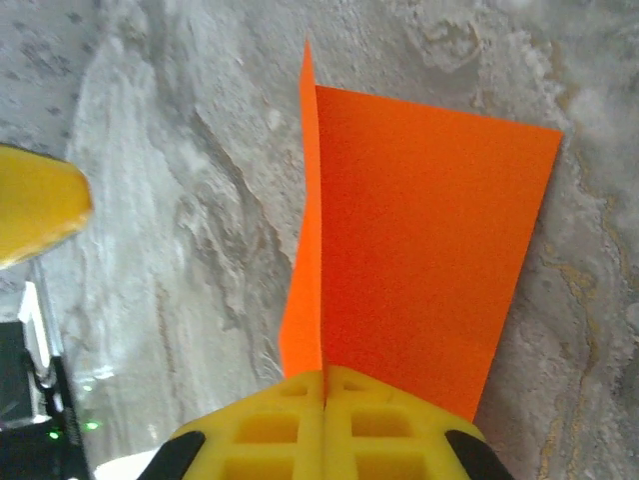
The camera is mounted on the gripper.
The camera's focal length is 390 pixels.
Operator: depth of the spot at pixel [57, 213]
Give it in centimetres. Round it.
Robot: 17 cm
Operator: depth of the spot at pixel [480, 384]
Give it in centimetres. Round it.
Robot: 12 cm
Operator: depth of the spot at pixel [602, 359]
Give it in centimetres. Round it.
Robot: 10 cm
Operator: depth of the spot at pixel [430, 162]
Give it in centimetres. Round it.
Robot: 12 cm
